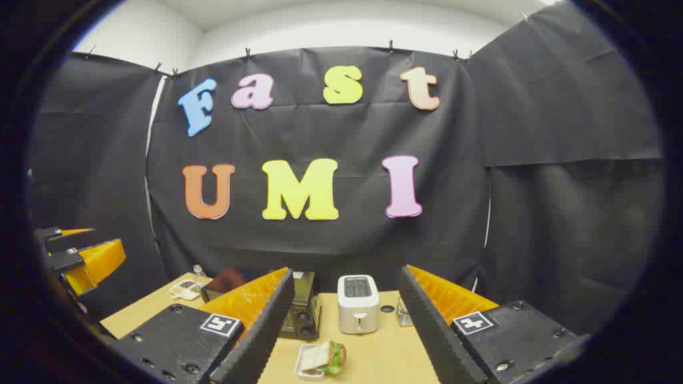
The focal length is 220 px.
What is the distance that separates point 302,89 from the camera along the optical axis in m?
0.945

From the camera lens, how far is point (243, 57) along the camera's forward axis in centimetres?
92.0

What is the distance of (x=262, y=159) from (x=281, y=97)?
1.229 feet

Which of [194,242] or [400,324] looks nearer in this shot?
[400,324]

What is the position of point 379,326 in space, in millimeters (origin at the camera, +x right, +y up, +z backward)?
(129, -519, -580)

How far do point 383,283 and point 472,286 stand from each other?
535 mm

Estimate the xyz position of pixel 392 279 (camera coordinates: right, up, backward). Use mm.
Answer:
(242, -471, -916)

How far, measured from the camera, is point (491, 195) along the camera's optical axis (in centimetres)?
85.8

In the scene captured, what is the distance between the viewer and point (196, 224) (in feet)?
3.019

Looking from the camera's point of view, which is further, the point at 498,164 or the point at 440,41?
the point at 440,41

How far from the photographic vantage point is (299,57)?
0.936 meters

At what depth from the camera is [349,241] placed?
916 mm

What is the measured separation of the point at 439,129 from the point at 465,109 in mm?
256

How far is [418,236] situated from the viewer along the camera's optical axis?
3.021ft

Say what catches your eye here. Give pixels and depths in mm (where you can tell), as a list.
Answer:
- table (376, 362)
- small glass (403, 312)
- shallow tray (304, 369)
- white toaster (357, 304): 533 mm
- oven (302, 309): 477 mm

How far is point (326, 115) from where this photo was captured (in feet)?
3.118

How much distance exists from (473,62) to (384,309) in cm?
149.4

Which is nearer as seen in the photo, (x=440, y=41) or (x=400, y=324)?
(x=400, y=324)
